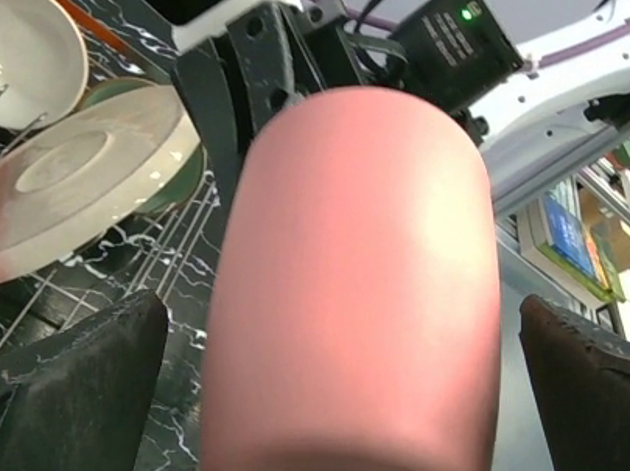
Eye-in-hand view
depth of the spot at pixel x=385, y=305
Approximately 11.6 centimeters.

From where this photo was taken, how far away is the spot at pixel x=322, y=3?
Estimated at 24.2 centimeters.

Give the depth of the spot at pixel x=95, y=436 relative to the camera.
11.0 centimeters.

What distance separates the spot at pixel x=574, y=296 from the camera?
Its depth is about 106.1 centimeters.

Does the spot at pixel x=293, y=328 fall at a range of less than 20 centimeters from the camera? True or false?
true

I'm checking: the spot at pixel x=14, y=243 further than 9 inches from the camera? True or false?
true

